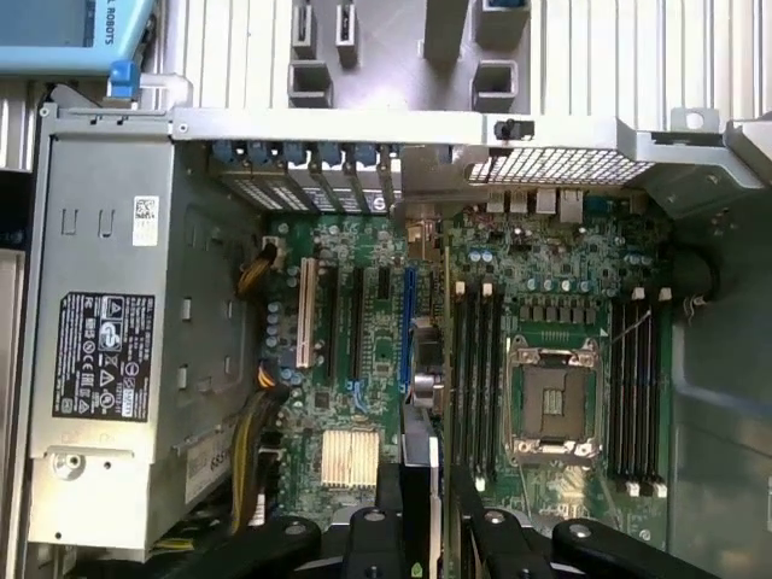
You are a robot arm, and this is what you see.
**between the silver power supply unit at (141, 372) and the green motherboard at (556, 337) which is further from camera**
the green motherboard

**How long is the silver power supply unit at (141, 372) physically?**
8 in

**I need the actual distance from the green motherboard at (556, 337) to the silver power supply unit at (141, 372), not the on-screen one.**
11 in

